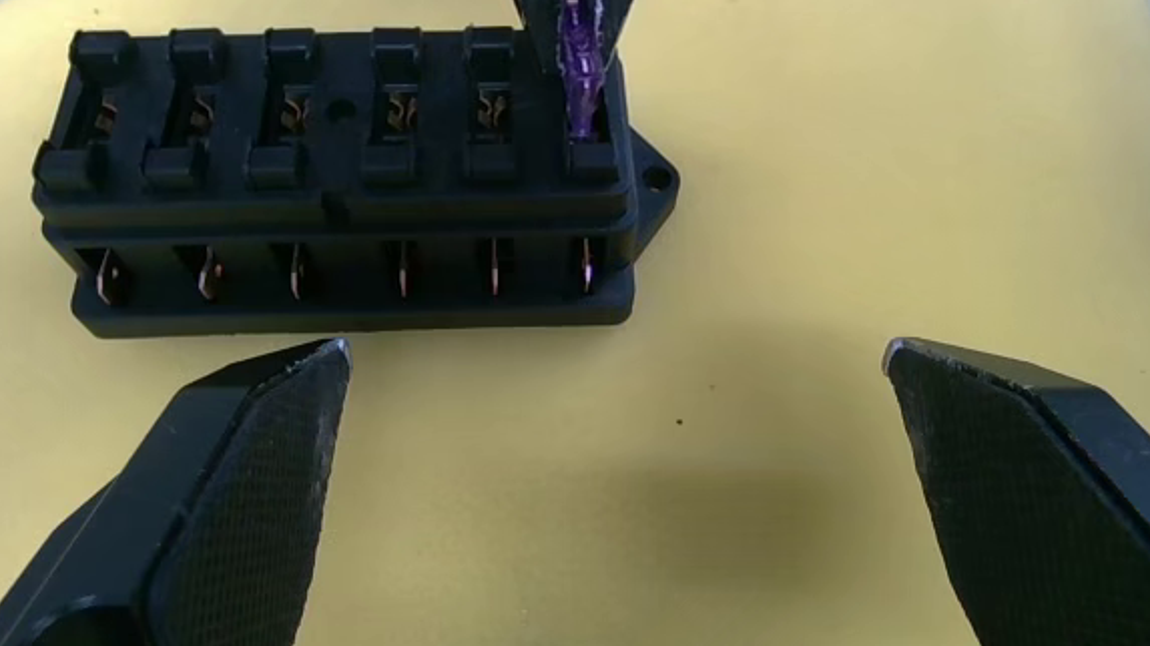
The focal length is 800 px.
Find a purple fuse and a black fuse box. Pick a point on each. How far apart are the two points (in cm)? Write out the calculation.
Purple fuse: pixel (579, 49), depth ≈ 10.9 cm
Black fuse box: pixel (275, 179), depth ≈ 10.9 cm
Difference across the image ≈ 4.5 cm
Depth difference = 10.9 − 10.9 = 0.0 cm
Total distance = √(difference across the image² + depth difference²) = √(4.5² + 0.0²) = 4.5 cm
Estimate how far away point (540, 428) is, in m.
0.122
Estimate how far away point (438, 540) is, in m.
0.115
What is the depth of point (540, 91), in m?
0.116
